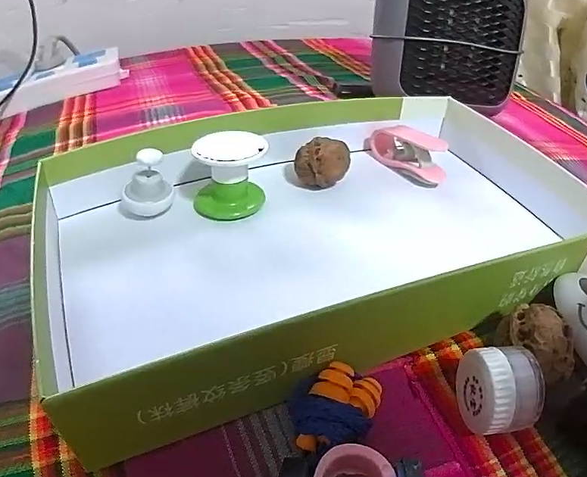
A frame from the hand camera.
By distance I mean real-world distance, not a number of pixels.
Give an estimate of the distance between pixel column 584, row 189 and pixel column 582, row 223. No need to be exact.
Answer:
2 cm
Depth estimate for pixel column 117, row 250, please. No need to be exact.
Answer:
20 cm
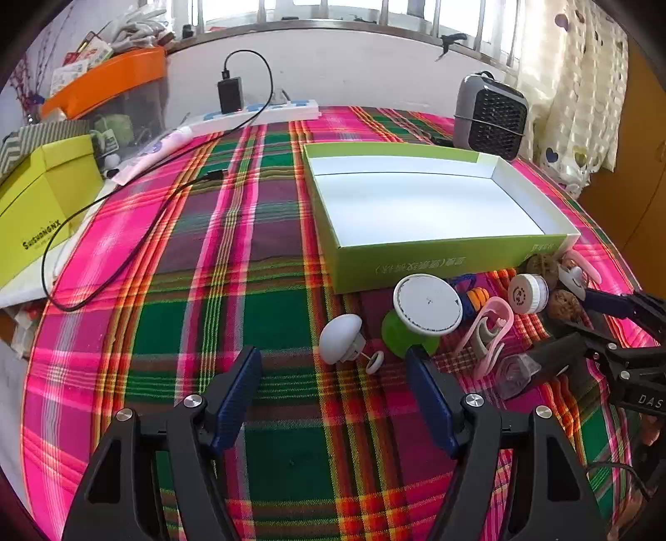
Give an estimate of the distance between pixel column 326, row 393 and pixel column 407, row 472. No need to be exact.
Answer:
5 cm
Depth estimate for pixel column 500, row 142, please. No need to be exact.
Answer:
27 cm
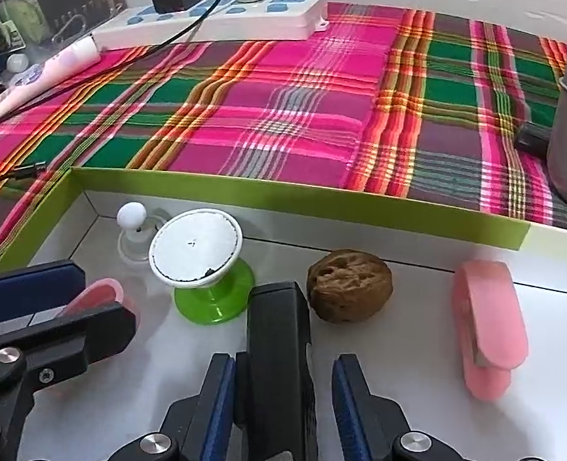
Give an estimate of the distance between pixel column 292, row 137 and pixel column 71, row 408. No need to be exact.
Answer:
17 cm
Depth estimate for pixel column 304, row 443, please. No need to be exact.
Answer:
9 cm
